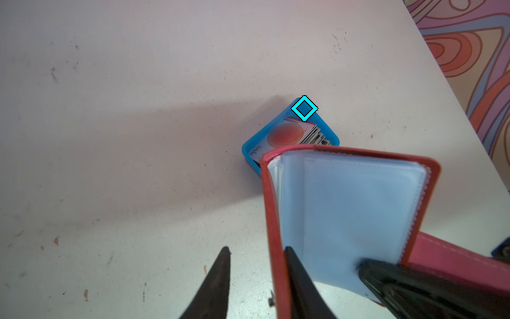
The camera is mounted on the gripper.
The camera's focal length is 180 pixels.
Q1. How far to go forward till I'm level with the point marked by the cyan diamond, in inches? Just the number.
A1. 8.7

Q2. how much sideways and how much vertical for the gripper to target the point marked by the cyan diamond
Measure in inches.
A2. 3.0 right and 1.0 up

